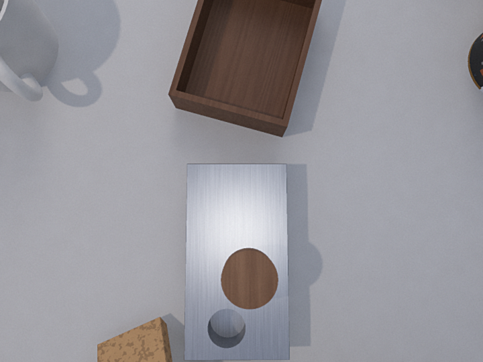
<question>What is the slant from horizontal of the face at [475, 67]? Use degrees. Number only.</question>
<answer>87</answer>
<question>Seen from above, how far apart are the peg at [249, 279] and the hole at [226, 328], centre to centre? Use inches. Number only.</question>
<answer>1.6</answer>
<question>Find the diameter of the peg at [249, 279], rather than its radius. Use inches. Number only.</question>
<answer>1.5</answer>
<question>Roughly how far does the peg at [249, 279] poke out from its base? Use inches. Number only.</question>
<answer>1.1</answer>
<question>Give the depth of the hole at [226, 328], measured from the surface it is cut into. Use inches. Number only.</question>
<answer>0.9</answer>
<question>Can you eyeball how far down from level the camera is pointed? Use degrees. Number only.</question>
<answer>83</answer>
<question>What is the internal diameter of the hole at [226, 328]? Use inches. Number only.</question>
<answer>1.1</answer>
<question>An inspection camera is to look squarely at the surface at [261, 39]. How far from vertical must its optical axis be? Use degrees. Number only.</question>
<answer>0</answer>
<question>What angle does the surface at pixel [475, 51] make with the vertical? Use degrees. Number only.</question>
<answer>3</answer>
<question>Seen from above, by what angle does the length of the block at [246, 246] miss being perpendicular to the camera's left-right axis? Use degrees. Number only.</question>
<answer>3</answer>
